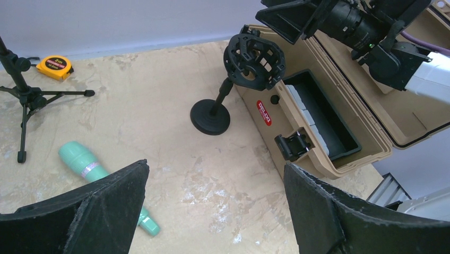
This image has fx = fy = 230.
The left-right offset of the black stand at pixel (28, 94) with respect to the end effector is 353 mm left.
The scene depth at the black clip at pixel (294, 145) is 483 mm.
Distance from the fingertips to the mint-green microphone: 374 mm.
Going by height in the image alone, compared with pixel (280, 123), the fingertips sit lower.
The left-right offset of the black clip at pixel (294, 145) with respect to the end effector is 149 mm right.
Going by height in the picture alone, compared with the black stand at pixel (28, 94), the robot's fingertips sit lower.
